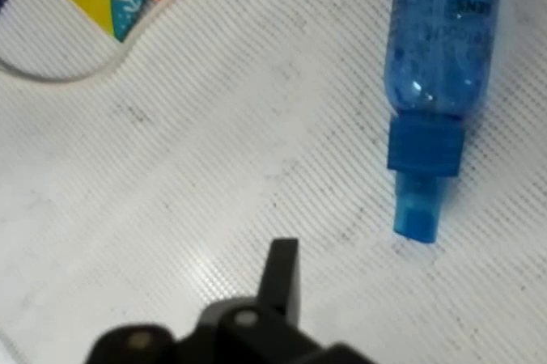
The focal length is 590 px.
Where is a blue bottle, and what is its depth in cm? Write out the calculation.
Location: (448, 39)
Endpoints: (386, 62), (488, 74)
Size in pixels = sqrt((488 - 386)^2 + (74 - 62)^2) = 103 px
True size: about 3.1 cm
Depth = focal length * true size / size in pixels = 590 * 3.1 / 103 = 17.8 cm
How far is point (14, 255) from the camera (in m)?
0.250
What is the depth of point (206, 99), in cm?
22.0
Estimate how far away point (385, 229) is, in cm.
20.4
